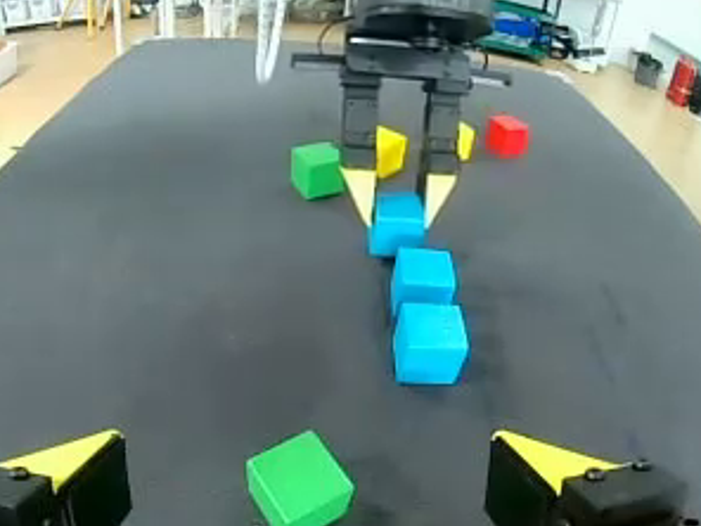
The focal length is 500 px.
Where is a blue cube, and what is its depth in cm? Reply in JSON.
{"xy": [429, 330], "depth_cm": 23.6}
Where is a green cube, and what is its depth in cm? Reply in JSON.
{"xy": [297, 482], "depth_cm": 17.0}
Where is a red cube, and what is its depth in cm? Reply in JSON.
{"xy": [507, 133], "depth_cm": 44.2}
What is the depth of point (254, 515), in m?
0.186
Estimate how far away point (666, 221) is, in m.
0.398
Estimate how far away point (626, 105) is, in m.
3.158
